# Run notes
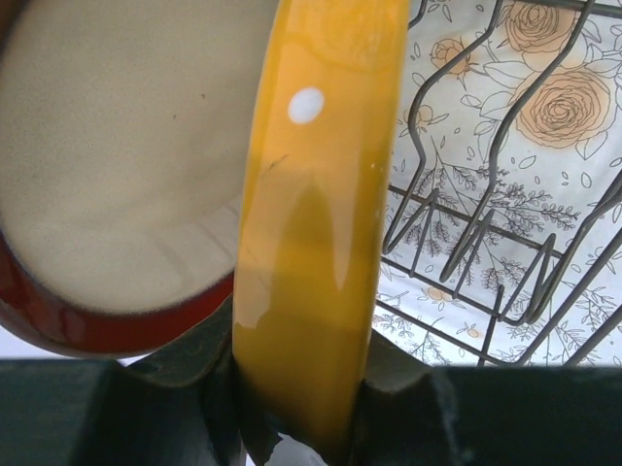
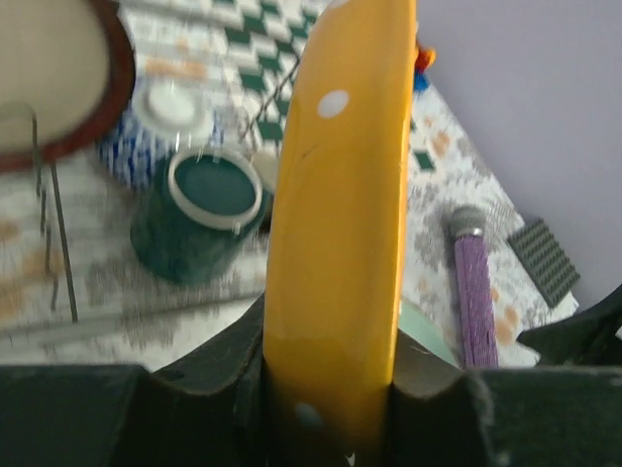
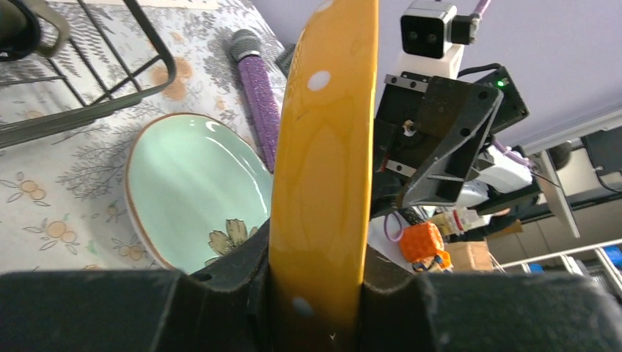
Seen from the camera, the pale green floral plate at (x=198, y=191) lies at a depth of 33.8 cm.
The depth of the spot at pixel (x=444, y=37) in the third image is 27.0 cm.
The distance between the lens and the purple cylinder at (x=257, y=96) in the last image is 47.7 cm.
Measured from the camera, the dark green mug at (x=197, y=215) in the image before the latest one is 29.2 cm away.
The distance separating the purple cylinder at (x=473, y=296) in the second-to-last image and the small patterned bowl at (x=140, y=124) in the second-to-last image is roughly 41.7 cm.
